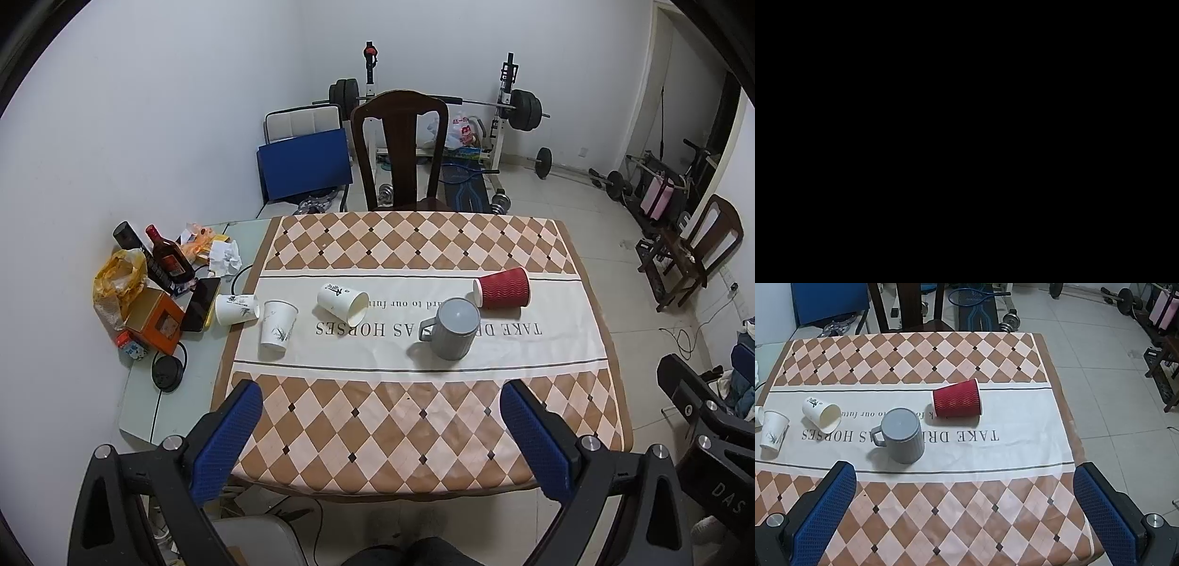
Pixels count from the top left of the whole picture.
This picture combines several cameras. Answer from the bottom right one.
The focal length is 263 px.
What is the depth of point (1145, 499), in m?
1.155
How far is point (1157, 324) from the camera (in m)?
2.108
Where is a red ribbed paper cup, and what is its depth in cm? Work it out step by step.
Pixel: (959, 398)
Opposite edges: (933, 404), (980, 398)
Span in pixels = sqrt((980 - 933)**2 + (404 - 398)**2) = 47 px
Physical span ~ 10.3 cm
Depth = focal length * physical span / span in pixels = 263 * 10.3 / 47 = 57.6 cm
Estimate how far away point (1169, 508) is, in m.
1.103
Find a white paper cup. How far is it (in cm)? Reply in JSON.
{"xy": [822, 414], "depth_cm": 53.4}
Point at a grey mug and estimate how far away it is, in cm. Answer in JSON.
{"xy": [900, 435], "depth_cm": 47.1}
